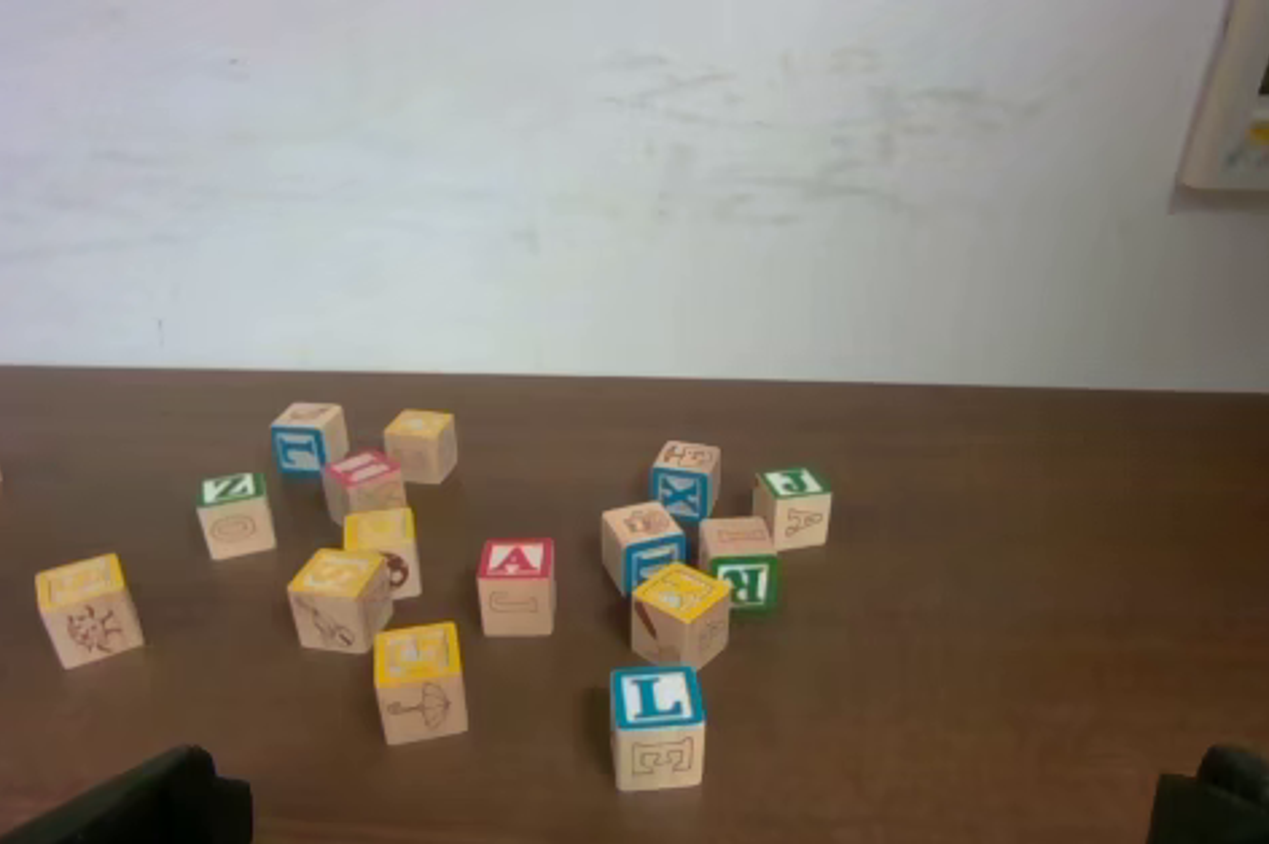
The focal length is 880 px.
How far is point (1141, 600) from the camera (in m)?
0.409
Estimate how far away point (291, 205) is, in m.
0.584
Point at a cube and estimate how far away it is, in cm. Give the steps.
Position in the image: (87, 614)
Edge pixels: (72, 564), (102, 657)
Apparent size = sqrt((102 - 72)^2 + (657 - 564)^2) = 98 px
True size ≈ 4.1 cm
Distance from the camera = focal length * true size / apparent size = 880 * 4.1 / 98 = 36.8 cm
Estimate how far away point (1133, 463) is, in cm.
53.0
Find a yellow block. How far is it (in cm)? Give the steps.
Position in the image: (418, 654)
Edge pixels: (374, 660), (457, 648)
Apparent size = sqrt((457 - 374)^2 + (660 - 648)^2) = 84 px
True size ≈ 3.0 cm
Distance from the camera = focal length * true size / apparent size = 880 * 3.0 / 84 = 31.4 cm
